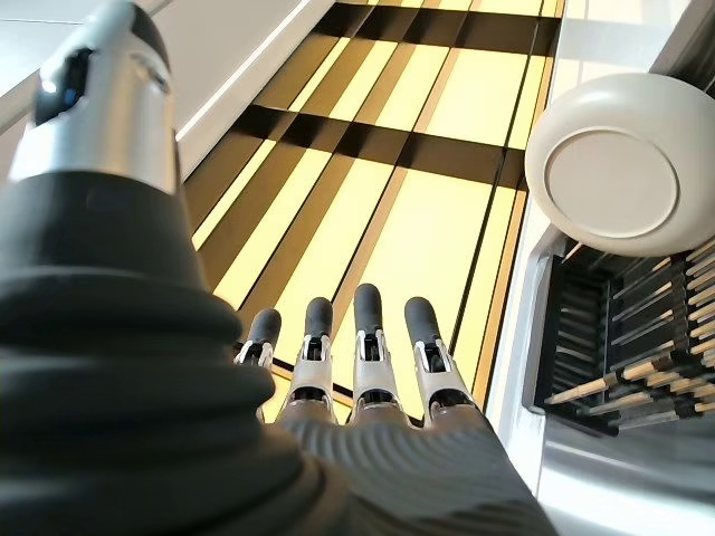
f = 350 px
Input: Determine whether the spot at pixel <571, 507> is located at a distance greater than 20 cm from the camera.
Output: yes
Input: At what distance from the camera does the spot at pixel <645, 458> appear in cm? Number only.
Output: 37.2
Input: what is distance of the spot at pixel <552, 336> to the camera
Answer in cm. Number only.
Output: 42.7
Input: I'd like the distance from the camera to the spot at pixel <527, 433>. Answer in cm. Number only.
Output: 40.9
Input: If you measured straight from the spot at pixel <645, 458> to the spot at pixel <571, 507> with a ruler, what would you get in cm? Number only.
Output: 9.4
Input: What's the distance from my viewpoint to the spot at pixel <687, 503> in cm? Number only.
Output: 34.6
